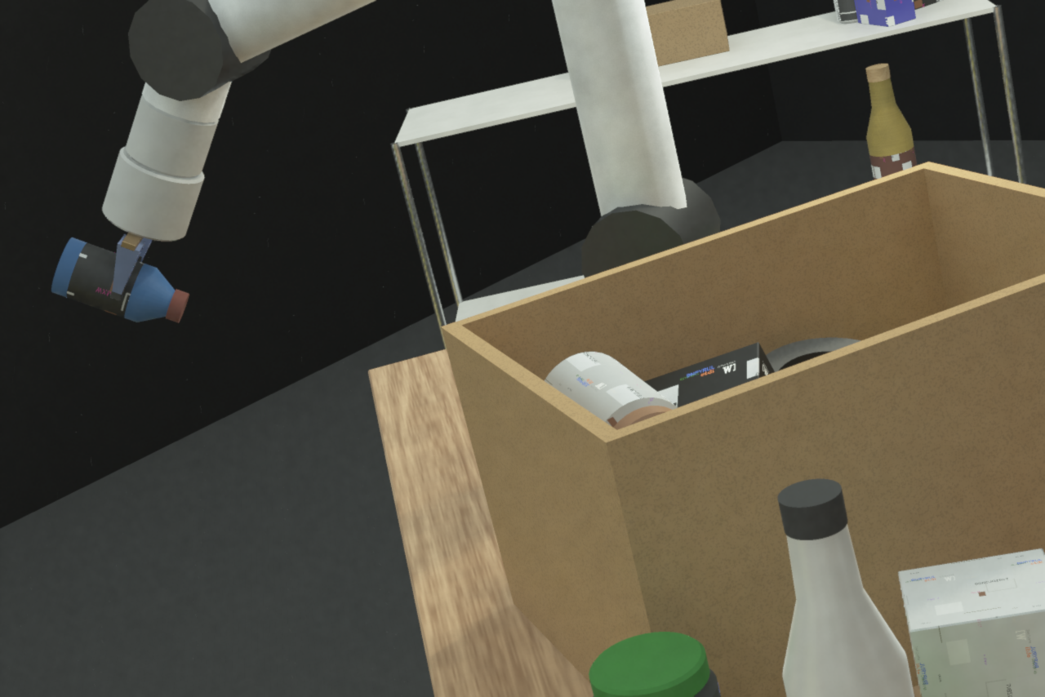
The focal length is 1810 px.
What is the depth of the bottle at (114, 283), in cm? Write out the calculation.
Real size ≈ 12.3 cm
Edges: (59, 263), (183, 308)
Size in the image = sqrt((183 - 59)^2 + (308 - 263)^2) = 132 px
Distance from the camera = focal length * real size / size in the image = 1810 * 12.3 / 132 = 168.7 cm
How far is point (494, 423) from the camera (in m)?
1.21
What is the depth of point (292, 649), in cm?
307.9
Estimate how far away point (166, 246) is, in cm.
420.6
